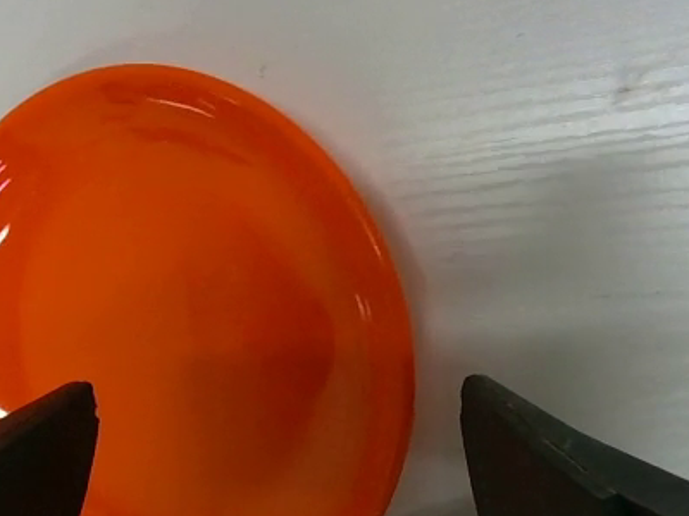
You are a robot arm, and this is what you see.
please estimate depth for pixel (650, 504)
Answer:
roughly 3.0 in
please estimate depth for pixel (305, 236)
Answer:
roughly 6.5 in
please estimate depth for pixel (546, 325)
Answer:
roughly 6.2 in
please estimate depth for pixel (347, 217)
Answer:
roughly 6.4 in
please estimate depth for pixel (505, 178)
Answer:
roughly 6.2 in
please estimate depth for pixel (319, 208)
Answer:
roughly 6.4 in
